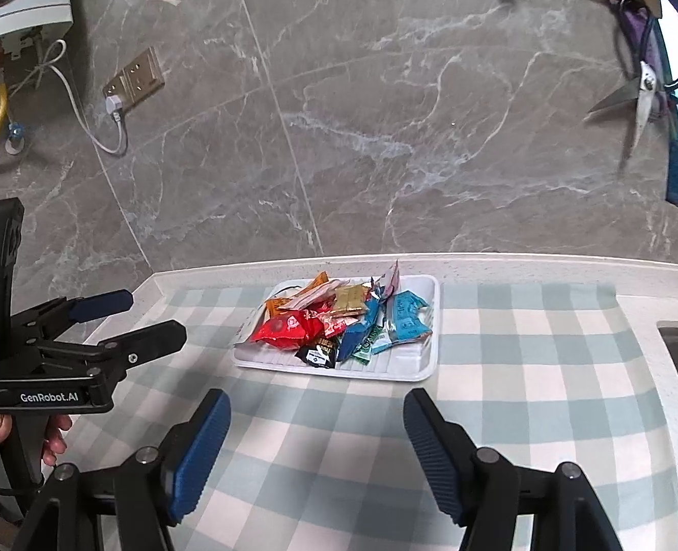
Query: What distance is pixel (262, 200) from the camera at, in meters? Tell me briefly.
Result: The camera is separated from pixel (262, 200) by 0.503 meters.
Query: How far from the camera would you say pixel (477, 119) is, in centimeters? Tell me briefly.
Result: From the viewpoint of this photo, pixel (477, 119) is 34.3 centimeters away.
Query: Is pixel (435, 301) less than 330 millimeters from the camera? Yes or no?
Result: No
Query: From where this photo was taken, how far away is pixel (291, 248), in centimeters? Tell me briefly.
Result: The range from the camera to pixel (291, 248) is 54.4 centimeters.
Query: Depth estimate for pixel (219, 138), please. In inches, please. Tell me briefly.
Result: The z-distance from the camera to pixel (219, 138) is 17.8 inches.
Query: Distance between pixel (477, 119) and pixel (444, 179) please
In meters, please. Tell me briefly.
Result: Going straight from pixel (477, 119) to pixel (444, 179) covers 0.100 meters.
